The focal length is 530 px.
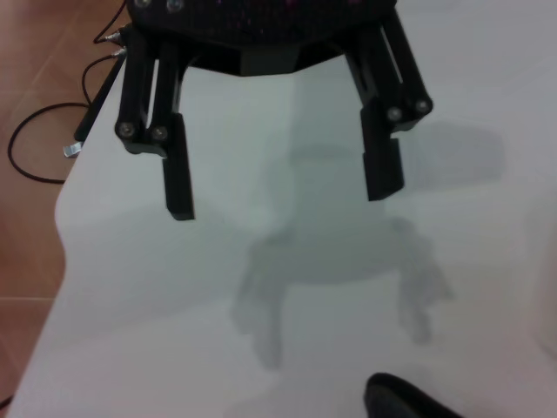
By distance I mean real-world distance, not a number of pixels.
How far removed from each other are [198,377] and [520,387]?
0.476 feet

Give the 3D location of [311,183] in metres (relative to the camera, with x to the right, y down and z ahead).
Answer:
(0.016, -0.017, 0.324)

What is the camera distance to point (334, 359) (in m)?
0.249

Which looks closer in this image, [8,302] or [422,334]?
[422,334]

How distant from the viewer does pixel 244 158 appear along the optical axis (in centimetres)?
33.9

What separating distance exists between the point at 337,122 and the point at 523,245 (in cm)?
14.2

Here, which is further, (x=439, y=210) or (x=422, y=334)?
(x=439, y=210)

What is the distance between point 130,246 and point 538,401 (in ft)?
0.709

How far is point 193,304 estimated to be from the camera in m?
0.270

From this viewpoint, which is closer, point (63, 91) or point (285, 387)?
point (285, 387)

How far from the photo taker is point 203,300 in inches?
10.66

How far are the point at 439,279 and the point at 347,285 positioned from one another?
0.157 ft

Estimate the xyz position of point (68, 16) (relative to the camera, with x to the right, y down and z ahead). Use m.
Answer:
(-0.793, -0.714, 1.955)

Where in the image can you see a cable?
(10, 145)

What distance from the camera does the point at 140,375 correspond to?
24.6 cm

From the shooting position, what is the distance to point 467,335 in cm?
25.6

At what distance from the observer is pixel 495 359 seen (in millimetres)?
248

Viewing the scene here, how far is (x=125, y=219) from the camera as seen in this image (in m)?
0.309

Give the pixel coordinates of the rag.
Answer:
[400,402]
